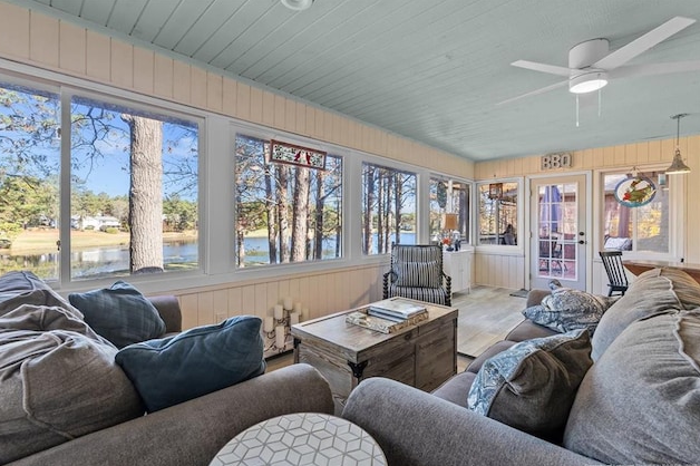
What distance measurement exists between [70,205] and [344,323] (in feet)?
6.45

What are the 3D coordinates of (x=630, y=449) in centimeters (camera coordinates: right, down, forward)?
(56, 44, 63)

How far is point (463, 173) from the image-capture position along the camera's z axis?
5.76m

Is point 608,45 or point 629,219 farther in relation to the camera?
point 629,219

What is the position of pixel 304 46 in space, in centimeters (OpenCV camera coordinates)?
(-32, -132, 220)

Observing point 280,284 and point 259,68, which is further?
point 280,284

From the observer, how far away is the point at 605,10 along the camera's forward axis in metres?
1.78

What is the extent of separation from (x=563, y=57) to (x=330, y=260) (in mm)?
2705

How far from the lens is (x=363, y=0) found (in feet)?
5.69

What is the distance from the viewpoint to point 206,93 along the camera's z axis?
8.28 ft

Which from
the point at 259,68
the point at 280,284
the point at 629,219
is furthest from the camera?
the point at 629,219

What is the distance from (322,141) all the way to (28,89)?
2.25 metres

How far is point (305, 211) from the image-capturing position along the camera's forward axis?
3353mm

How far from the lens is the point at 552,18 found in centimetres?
187

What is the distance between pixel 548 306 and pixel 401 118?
2520 millimetres

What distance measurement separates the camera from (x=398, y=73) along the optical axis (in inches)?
101

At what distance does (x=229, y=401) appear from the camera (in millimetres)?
868

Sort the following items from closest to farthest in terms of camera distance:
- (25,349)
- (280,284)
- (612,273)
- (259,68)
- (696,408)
(696,408)
(25,349)
(259,68)
(280,284)
(612,273)

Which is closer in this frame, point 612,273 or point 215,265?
point 215,265

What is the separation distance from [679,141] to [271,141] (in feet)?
17.6

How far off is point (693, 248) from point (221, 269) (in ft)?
19.2

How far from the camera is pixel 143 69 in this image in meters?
2.20

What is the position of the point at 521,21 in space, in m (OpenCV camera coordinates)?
(1.04, -1.28, 1.90)
